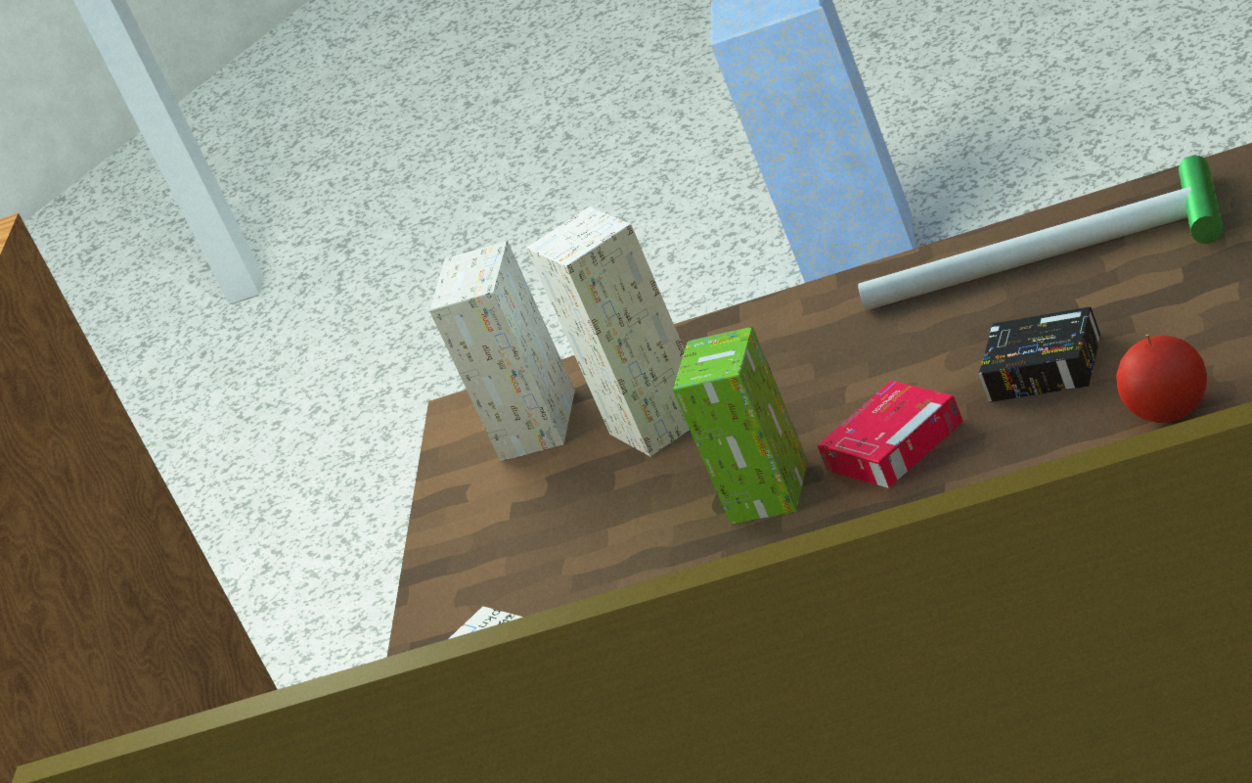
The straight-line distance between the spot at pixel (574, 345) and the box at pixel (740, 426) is twenty-five centimetres.
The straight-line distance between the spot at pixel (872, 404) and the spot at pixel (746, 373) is fourteen centimetres.
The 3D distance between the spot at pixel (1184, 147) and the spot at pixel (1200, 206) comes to two hundred thirteen centimetres.
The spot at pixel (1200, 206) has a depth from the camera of two hundred forty-nine centimetres.
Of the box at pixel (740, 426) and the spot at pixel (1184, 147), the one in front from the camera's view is the box at pixel (740, 426).
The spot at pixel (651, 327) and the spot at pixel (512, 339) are thirteen centimetres apart.
